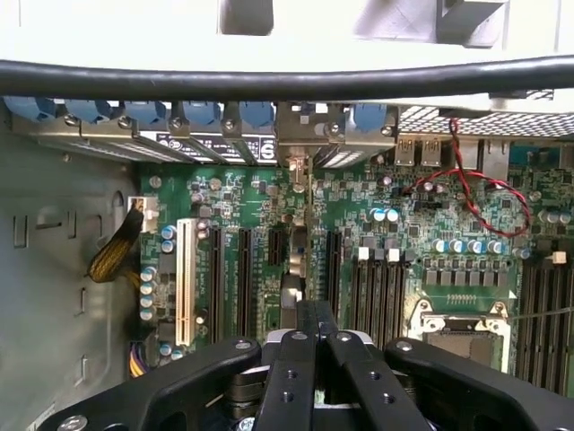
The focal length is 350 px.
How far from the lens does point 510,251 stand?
25.3cm

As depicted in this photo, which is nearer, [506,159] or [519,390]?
[519,390]

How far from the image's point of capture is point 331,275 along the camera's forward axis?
24.3cm

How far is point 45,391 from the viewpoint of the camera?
0.538ft

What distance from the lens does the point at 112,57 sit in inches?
3.62

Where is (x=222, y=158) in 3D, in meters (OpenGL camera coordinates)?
(-0.039, 0.038, -0.219)

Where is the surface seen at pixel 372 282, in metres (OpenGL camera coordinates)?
(0.061, -0.044, -0.248)

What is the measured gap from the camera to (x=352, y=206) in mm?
249

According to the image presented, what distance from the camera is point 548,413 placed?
73 millimetres

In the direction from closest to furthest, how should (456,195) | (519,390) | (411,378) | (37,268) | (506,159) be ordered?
(519,390), (411,378), (37,268), (506,159), (456,195)

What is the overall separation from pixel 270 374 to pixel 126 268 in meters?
0.175

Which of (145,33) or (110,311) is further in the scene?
(110,311)

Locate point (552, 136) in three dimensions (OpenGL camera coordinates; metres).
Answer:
(0.160, 0.050, -0.210)

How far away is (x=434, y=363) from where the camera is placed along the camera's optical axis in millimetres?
97

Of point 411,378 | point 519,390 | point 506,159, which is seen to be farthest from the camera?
point 506,159

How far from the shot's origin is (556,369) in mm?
258

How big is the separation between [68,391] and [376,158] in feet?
0.743

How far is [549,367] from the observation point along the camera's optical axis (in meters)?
0.258

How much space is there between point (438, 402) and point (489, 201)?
0.195m

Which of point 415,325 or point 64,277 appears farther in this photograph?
point 415,325

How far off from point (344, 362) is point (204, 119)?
0.093 meters

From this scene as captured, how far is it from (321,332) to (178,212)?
157 mm

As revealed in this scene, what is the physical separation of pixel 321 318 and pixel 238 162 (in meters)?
0.131
